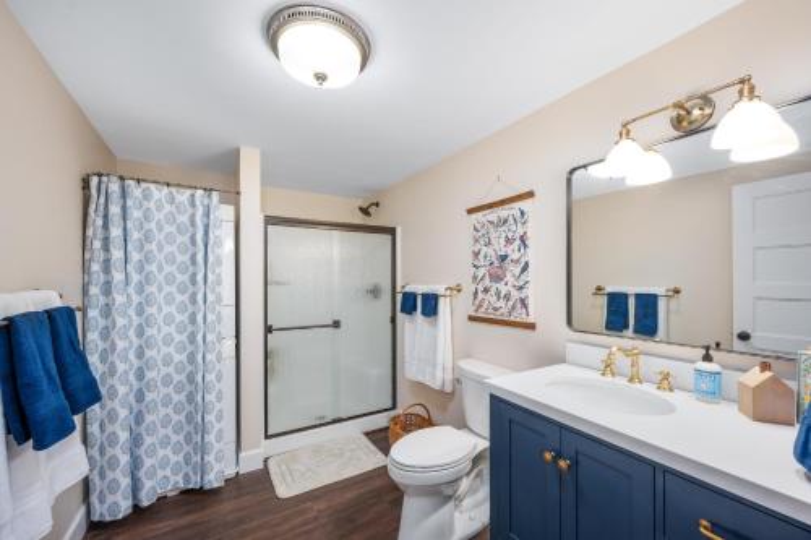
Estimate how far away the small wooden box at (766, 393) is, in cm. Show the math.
Edge pixels: (765, 361), (765, 423)
Physical size ≈ 18.3 cm
Size in pixels = 423 - 361 = 62 px
Focal length ≈ 340 px
Distance from the camera = focal length × physical size / size in pixels = 340 × 18.3 / 62 = 100.4 cm
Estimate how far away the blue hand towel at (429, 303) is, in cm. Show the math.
Edge pixels: (429, 292), (429, 317)
Physical size ≈ 18.9 cm
Size in pixels = 317 - 292 = 25 px
Distance from the camera = focal length × physical size / size in pixels = 340 × 18.9 / 25 = 257.0 cm
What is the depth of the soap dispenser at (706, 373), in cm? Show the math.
Edge pixels: (708, 344), (706, 402)
Physical size ≈ 19.7 cm
Size in pixels = √((708 - 706)² + (402 - 344)²) = 58 px
Distance from the camera = focal length × physical size / size in pixels = 340 × 19.7 / 58 = 115.5 cm
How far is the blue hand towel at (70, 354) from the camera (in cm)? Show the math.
Edge pixels: (55, 307), (87, 409)
Physical size ≈ 37.3 cm
Size in pixels = √((87 - 55)² + (409 - 307)²) = 107 px
Distance from the camera = focal length × physical size / size in pixels = 340 × 37.3 / 107 = 118.5 cm
